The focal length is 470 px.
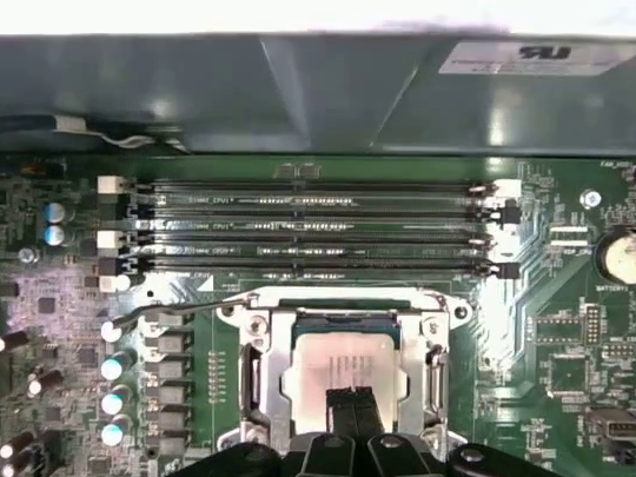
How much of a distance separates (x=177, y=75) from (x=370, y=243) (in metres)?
0.109

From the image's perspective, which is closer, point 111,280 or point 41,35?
point 41,35

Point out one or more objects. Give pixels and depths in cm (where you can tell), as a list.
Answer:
- cpu cover [262,378]: 18.6 cm
- thin wire lever [174,311]

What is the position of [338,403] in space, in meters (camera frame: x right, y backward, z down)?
(0.007, -0.156, 0.055)

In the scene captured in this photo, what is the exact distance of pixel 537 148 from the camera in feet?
0.583

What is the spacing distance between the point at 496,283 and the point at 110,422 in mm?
167

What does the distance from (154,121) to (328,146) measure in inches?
2.45

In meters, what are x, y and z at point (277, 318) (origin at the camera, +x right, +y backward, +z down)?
(-0.016, -0.184, 0.031)

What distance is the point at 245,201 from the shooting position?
0.187 meters

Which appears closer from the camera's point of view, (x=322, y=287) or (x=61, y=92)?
(x=61, y=92)

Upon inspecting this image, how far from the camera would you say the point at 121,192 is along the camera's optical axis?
17.5 cm

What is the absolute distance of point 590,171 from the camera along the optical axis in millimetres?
186

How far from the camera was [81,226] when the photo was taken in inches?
7.48

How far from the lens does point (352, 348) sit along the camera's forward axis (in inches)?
7.17

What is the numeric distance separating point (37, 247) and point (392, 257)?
14.5cm

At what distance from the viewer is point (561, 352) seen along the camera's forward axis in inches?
7.48

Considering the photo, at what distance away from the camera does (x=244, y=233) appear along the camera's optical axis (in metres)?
0.188
